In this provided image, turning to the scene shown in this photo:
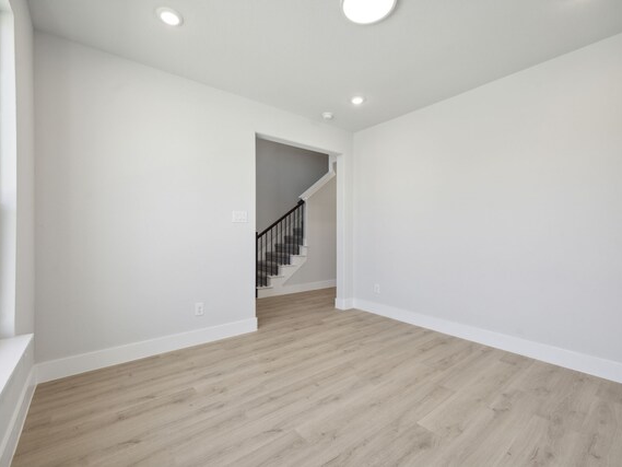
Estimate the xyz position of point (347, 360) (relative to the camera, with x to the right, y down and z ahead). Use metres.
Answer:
(0.31, 1.10, 2.46)

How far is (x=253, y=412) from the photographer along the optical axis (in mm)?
1746

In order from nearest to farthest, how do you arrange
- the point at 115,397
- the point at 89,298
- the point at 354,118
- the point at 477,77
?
the point at 115,397
the point at 89,298
the point at 477,77
the point at 354,118

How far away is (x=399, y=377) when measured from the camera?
2.17 meters

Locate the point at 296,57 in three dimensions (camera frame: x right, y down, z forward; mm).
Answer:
(-120, -1476, 2380)

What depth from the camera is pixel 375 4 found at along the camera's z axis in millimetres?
1809

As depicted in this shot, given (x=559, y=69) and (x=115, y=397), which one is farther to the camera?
(x=559, y=69)

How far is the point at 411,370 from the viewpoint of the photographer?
2.30 meters

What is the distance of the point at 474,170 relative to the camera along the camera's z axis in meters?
2.92

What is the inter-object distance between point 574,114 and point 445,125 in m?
1.08

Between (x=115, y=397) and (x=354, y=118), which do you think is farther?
(x=354, y=118)

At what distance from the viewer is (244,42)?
2.19 metres

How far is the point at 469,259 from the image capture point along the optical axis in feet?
9.74

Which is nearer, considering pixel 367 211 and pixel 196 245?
pixel 196 245

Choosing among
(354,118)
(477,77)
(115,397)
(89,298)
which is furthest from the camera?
(354,118)

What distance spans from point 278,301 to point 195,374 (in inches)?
94.2

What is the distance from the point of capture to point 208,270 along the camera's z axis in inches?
112

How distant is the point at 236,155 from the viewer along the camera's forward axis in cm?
302

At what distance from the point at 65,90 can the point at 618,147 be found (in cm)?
421

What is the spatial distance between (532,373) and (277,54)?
329cm

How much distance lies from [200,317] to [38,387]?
1.18 meters

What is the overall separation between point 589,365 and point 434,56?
277 centimetres

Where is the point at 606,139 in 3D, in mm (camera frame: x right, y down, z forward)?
(2265, -723, 2187)
